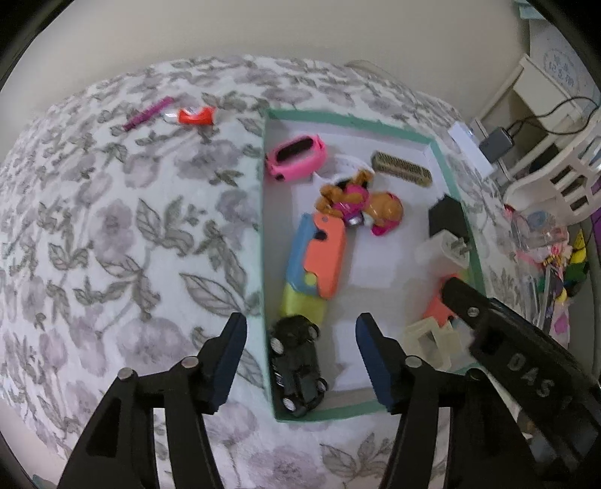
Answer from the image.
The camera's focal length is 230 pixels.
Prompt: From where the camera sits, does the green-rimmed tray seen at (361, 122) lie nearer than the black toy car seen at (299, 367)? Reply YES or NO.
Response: NO

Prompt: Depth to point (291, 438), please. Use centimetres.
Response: 15.0 centimeters

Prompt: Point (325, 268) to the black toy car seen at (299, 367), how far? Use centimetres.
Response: 7.6 centimeters

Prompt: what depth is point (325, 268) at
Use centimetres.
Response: 17.6 centimeters

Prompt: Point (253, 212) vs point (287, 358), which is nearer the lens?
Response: point (287, 358)

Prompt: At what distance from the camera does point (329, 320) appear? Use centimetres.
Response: 18.5 centimeters

